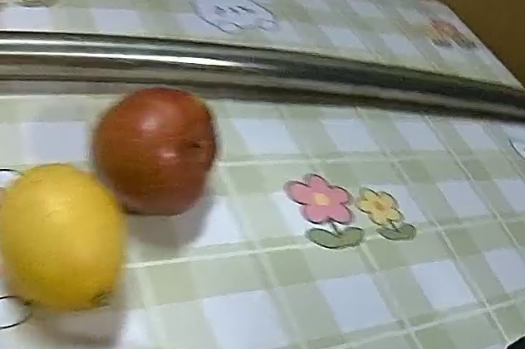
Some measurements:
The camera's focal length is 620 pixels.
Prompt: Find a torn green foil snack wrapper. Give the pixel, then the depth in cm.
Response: no torn green foil snack wrapper in view

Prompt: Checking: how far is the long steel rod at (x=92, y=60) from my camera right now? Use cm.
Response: 33.5

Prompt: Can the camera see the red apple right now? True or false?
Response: true

